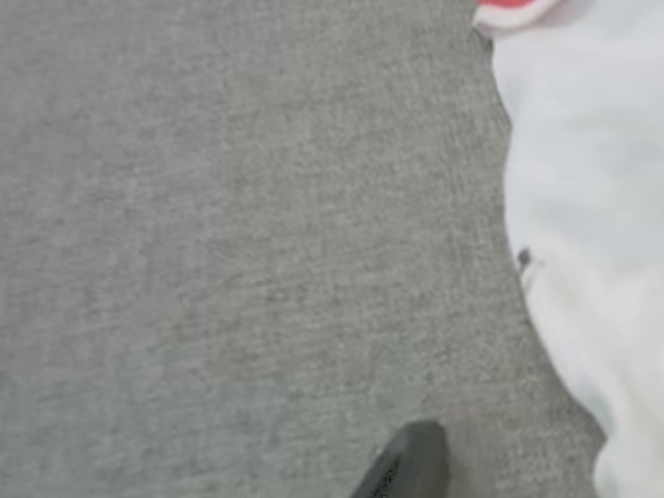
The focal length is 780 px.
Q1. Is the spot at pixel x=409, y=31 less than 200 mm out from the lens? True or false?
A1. true

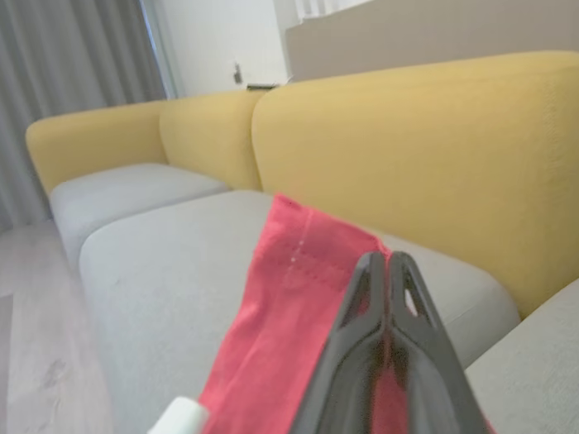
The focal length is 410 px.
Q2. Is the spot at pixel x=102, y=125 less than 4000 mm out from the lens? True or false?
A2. true

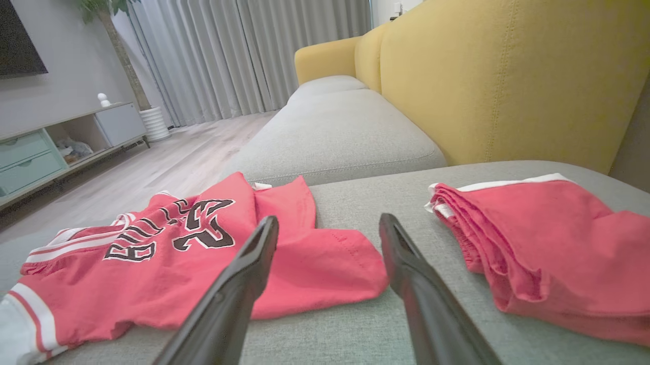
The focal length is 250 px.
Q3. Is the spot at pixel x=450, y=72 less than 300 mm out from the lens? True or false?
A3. false

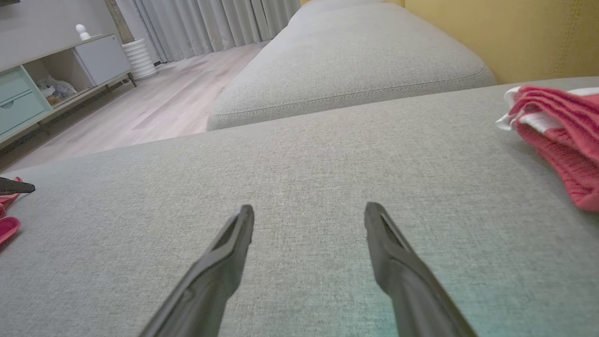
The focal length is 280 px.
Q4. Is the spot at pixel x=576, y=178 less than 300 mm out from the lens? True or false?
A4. true

